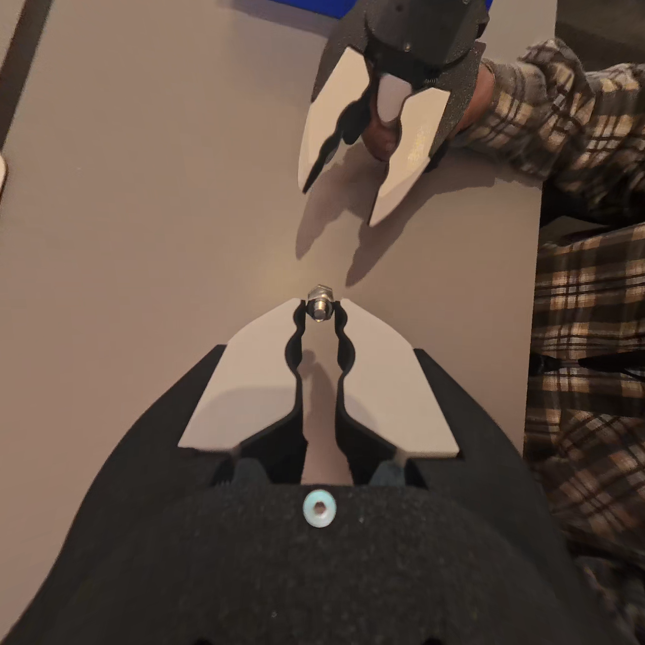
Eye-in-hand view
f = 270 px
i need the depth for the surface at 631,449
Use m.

Somewhere near 0.237 m.

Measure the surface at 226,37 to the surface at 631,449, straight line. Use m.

Straight line: 0.576 m.

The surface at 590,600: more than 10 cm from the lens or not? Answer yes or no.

no

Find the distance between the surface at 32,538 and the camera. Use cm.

Estimated at 23.4 cm.

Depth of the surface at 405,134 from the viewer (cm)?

Its depth is about 18.2 cm.

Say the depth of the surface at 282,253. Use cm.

Maybe 28.7 cm.

